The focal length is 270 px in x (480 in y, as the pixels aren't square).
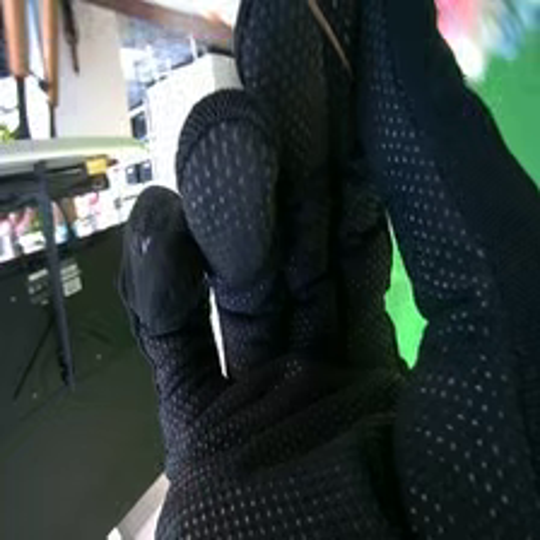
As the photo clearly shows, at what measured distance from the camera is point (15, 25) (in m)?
0.51

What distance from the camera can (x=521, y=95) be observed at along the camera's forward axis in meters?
0.68

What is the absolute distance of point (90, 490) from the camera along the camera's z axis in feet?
1.91

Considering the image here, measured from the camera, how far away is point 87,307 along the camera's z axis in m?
0.58

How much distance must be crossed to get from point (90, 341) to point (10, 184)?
8.63 inches

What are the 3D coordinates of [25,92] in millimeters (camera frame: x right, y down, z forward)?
(-505, -201, 552)

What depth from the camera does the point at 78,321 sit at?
0.57m

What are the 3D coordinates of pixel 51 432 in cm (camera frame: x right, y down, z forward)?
(-43.2, 18.2, 52.8)

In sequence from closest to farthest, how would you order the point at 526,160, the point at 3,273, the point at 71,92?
1. the point at 3,273
2. the point at 526,160
3. the point at 71,92

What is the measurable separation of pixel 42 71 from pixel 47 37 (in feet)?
0.18

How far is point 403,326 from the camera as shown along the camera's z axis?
92.6cm

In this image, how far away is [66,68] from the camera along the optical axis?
2.23 metres

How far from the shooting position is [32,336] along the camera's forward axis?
50.6cm

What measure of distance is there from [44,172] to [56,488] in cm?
34.8

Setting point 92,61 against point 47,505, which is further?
point 92,61

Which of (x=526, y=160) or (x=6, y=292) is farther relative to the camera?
(x=526, y=160)

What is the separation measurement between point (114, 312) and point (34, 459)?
20.2cm

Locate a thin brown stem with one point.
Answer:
(326, 30)
